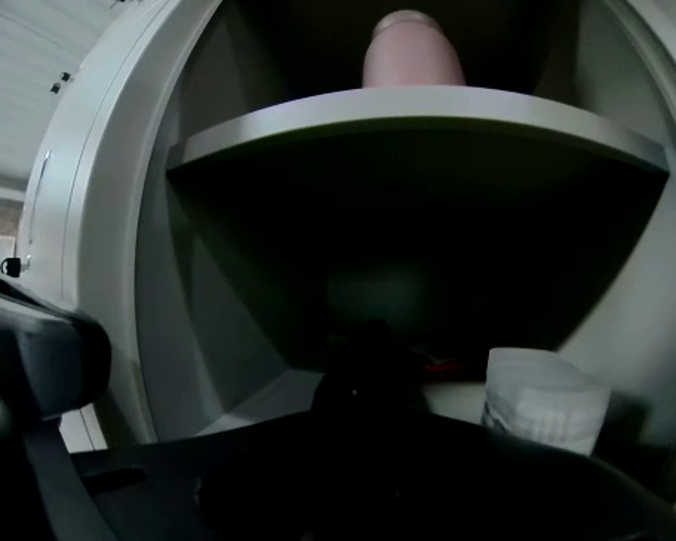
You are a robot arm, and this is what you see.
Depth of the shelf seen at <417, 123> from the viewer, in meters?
Depth: 0.090 meters.
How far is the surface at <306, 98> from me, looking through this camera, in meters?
0.100 meters, roughly.
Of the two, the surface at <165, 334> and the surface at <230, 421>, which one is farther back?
The surface at <230, 421> is the more distant one.
